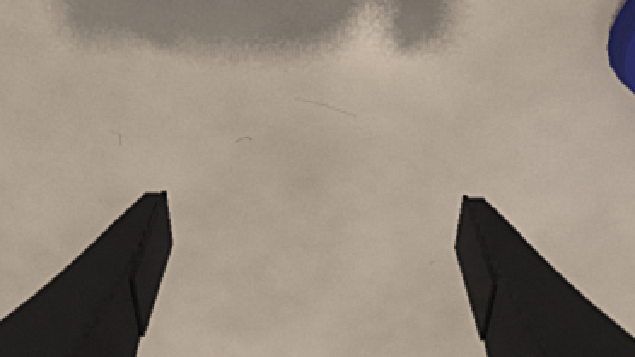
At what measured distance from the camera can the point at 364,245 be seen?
0.866 feet

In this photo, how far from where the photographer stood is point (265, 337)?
0.961 feet

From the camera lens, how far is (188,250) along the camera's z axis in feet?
0.870

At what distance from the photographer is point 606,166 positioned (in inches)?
9.58

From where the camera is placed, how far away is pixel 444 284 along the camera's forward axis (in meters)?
0.276

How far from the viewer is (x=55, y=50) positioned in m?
0.217

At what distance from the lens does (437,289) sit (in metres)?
0.277

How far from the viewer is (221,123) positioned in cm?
23.3

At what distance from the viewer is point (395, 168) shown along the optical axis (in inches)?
9.58
